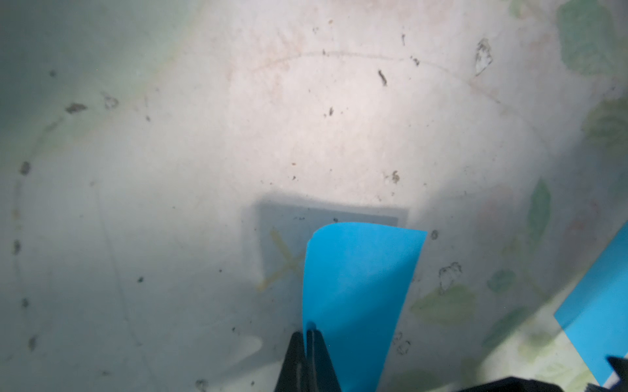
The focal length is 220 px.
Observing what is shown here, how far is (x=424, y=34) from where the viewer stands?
84 millimetres

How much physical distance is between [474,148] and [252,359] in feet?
0.428

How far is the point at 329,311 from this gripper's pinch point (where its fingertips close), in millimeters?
13

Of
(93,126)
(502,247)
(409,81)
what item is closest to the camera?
(93,126)

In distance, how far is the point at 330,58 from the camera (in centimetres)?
7.6

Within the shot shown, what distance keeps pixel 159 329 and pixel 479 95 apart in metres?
0.155

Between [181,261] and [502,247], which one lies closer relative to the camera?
[181,261]

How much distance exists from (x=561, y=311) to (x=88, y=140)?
259 millimetres

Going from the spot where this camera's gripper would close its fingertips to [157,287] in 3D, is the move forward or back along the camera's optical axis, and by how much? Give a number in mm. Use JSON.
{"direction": "back", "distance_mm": 19}

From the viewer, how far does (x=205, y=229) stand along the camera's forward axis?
0.076 m

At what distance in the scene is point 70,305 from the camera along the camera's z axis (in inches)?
2.75

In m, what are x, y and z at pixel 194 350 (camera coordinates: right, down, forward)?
(-0.043, 0.050, 0.083)

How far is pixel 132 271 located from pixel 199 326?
0.030m

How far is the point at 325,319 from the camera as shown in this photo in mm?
96

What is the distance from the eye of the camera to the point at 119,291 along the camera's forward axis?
0.239ft

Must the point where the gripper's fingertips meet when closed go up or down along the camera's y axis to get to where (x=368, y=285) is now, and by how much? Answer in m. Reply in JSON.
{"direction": "up", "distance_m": 0.019}

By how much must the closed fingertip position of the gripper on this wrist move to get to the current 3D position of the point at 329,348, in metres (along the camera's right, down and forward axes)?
(0.010, 0.008, 0.005)

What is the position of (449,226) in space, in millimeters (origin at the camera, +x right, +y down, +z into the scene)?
(69, 8, 106)

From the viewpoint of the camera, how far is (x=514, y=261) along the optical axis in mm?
123

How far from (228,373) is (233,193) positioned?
0.069m

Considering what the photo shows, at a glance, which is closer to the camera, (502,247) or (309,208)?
(309,208)

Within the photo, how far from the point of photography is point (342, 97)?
0.262ft

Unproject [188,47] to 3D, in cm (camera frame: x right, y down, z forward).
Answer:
(-3.5, -4.5, 6.5)

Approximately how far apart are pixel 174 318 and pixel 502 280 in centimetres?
16.5

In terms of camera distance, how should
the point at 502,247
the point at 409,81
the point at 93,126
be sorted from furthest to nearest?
the point at 502,247, the point at 409,81, the point at 93,126

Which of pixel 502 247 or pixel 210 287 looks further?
pixel 502 247

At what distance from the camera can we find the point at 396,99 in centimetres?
8.6
